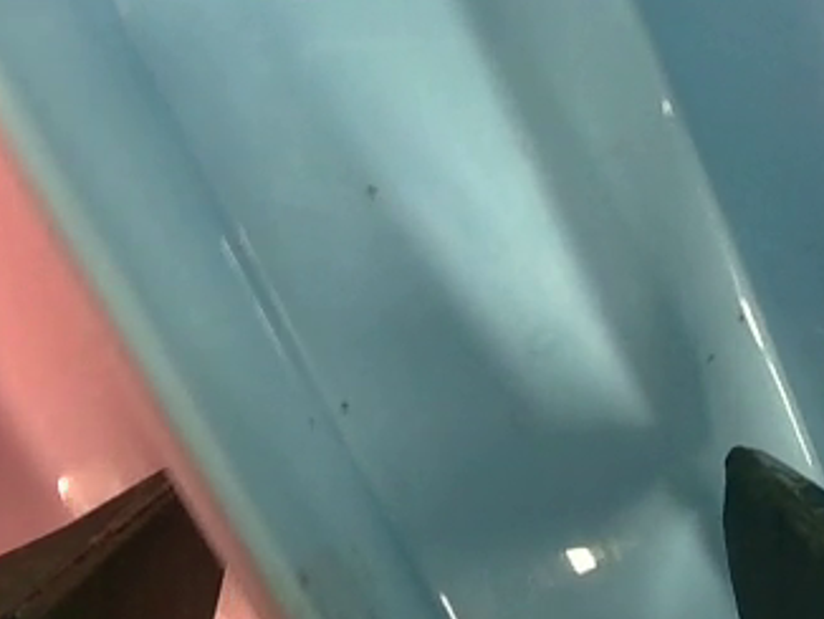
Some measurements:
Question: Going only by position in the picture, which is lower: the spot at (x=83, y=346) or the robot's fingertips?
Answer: the robot's fingertips

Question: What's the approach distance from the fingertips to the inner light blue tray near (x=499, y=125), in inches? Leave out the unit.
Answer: 1.6

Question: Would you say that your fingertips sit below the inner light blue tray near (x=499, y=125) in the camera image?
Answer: yes

